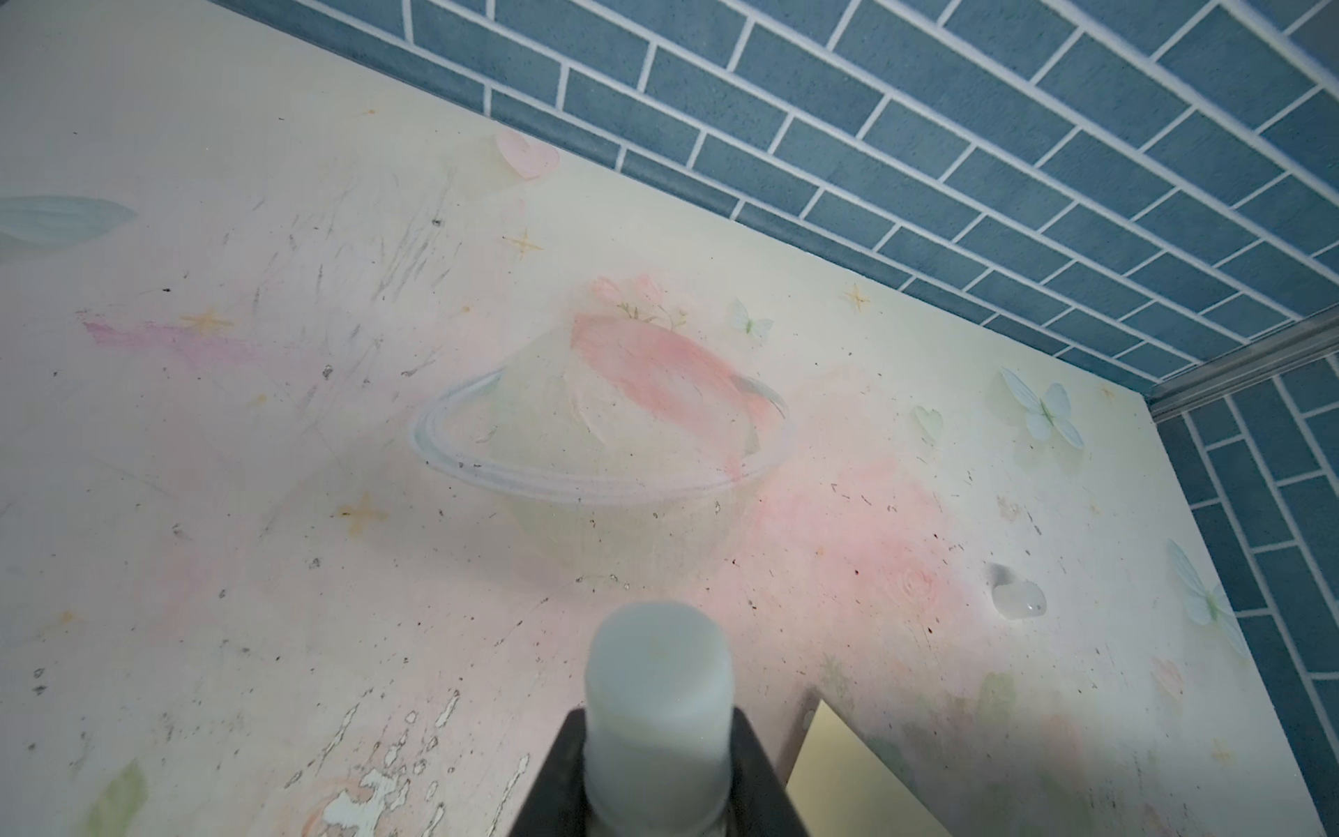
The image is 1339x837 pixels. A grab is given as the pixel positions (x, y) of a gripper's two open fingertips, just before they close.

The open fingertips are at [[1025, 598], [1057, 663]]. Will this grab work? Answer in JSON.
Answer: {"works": false, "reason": "finger_hits_object"}

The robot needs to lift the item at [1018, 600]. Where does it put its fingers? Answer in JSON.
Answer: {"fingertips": [[998, 569], [1027, 634]]}

